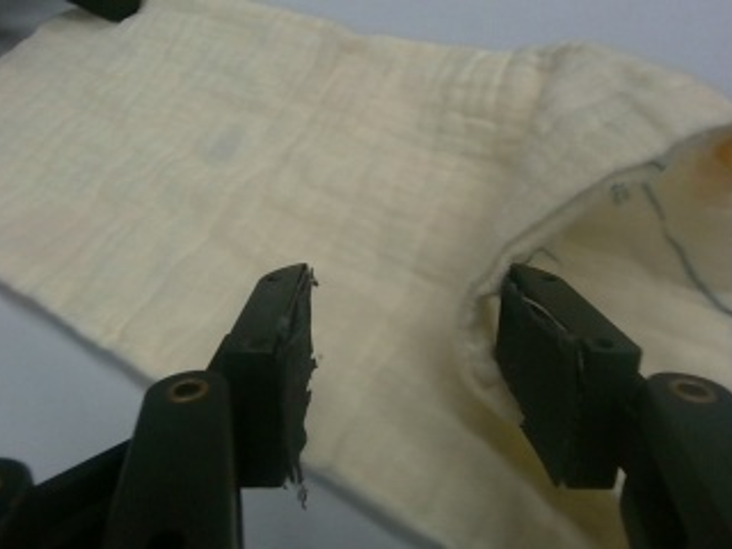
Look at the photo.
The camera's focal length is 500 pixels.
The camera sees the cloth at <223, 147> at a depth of 19.0 centimetres.
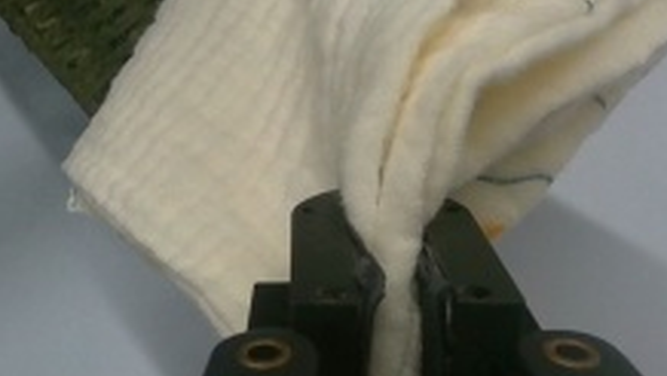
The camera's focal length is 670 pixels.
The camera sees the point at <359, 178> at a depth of 9.5 centimetres.
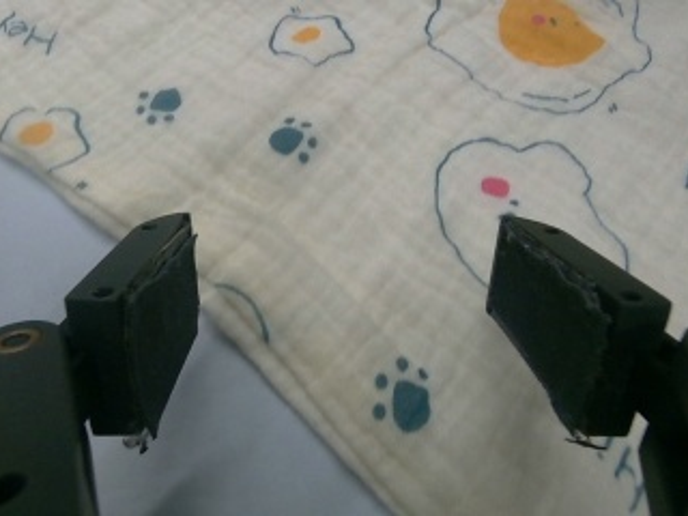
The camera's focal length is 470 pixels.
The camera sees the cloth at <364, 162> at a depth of 14.8 centimetres.
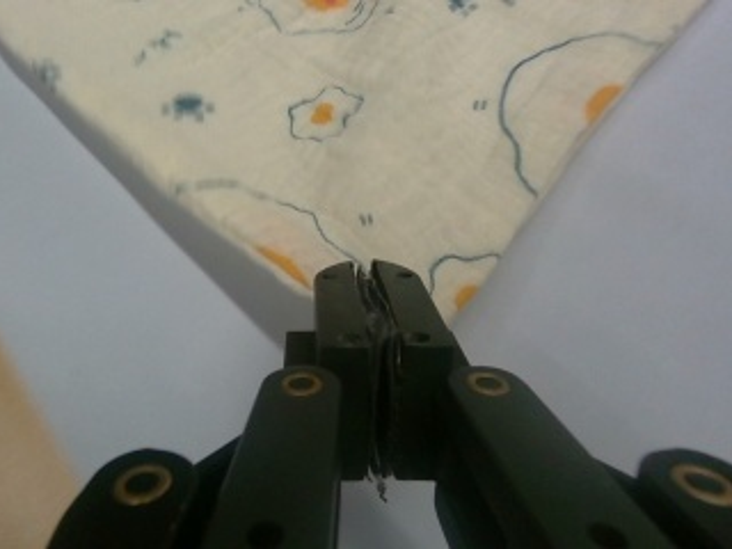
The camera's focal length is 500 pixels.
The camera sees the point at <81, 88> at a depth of 20.2 centimetres.
